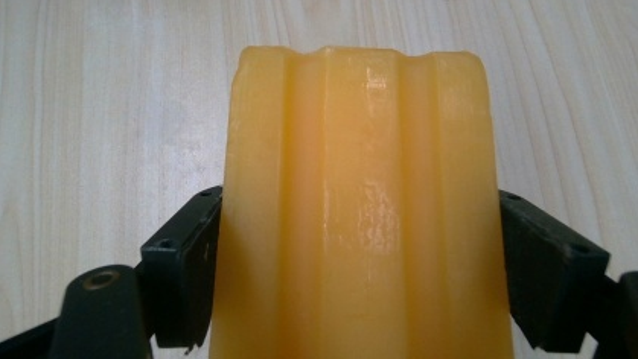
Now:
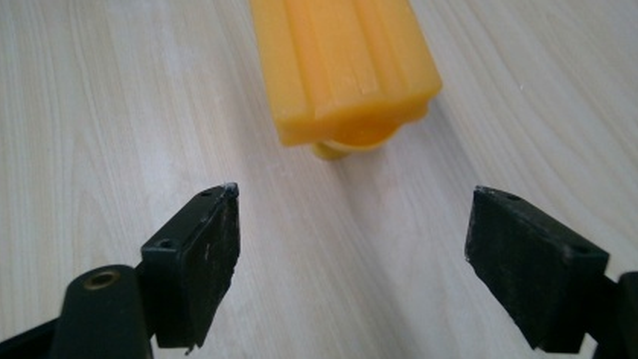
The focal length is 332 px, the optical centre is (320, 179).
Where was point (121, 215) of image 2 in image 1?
hidden
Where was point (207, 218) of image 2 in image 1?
on the gripper
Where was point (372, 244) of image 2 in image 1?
out of view
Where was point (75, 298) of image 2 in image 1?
on the gripper
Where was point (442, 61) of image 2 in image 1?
hidden
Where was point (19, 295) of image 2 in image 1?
out of view
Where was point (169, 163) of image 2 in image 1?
hidden
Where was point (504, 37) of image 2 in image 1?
[613, 202]
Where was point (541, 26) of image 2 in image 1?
out of view
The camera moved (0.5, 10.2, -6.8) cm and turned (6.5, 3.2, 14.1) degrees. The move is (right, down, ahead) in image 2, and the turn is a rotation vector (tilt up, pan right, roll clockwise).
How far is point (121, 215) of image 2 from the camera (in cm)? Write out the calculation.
Match in image 1: hidden, so can't triangulate
Depth by eye ~ 20.9 cm
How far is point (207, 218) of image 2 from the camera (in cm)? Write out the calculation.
Match in image 1: it moves with the camera, so can't triangulate
Depth by eye ~ 7.7 cm
